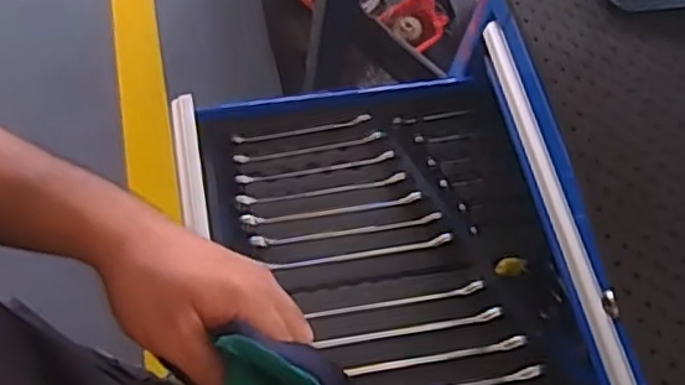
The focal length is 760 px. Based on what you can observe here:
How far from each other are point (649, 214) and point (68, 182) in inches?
17.51

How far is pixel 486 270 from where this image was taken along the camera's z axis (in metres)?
0.76

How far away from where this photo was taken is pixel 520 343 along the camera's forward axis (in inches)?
28.34

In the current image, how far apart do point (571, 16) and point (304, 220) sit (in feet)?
1.04

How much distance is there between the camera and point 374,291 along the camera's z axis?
29.16 inches

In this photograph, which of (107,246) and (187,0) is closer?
(107,246)

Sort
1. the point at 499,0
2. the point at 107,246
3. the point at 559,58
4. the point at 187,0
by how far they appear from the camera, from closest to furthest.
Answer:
the point at 107,246, the point at 559,58, the point at 499,0, the point at 187,0

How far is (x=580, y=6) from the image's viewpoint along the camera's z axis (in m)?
0.70

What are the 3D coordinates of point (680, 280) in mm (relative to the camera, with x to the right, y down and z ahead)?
(257, 66, 607)

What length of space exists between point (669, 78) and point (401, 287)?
1.001ft

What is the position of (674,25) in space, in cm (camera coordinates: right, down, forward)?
(30.2, -15.4, 70.6)

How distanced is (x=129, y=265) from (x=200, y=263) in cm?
3.9

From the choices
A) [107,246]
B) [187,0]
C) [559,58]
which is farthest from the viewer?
[187,0]

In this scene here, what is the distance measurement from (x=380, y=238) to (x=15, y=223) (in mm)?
399

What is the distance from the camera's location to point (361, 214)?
772mm

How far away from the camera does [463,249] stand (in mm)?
769

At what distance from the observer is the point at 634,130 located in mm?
649

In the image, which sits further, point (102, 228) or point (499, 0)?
point (499, 0)

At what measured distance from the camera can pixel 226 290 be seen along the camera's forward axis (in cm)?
42.2

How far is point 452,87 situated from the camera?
0.84 metres

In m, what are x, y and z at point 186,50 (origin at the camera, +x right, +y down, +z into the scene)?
(-0.441, -0.402, 2.103)

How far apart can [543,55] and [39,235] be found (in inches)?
17.24
